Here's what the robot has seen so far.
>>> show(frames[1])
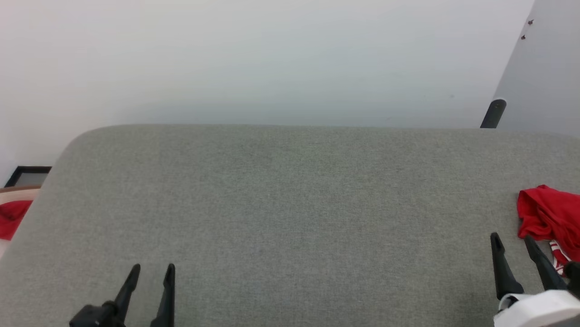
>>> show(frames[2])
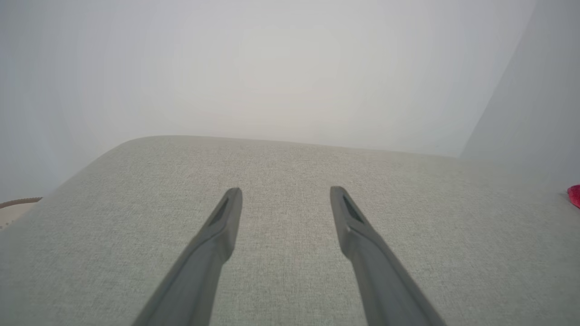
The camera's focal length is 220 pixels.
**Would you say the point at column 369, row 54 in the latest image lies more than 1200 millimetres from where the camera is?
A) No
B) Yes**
A

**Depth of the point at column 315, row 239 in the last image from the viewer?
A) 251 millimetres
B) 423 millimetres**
A

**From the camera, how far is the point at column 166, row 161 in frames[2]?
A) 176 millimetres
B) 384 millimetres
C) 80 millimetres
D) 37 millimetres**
B

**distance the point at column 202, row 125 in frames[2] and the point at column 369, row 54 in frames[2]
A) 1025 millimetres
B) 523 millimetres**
B

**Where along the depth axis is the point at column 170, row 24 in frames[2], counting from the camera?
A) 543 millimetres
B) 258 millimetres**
A

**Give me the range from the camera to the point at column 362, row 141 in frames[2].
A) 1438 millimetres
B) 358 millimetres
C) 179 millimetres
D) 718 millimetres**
D

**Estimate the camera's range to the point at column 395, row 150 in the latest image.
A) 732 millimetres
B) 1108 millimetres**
A

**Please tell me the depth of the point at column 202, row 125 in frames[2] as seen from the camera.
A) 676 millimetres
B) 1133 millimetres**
A

